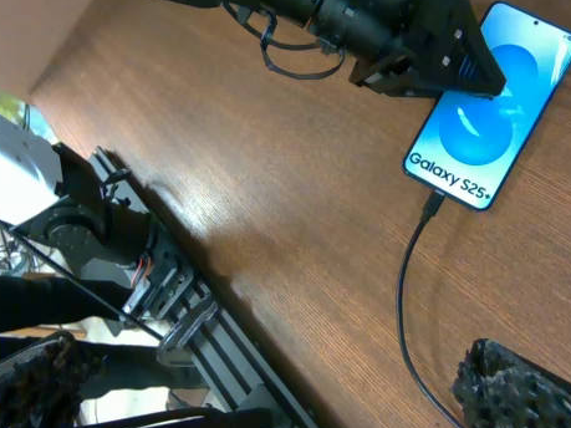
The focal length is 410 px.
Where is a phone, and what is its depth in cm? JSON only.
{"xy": [460, 158], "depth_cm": 31.7}
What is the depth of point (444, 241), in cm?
32.4
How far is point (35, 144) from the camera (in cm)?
32.4
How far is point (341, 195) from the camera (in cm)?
38.4
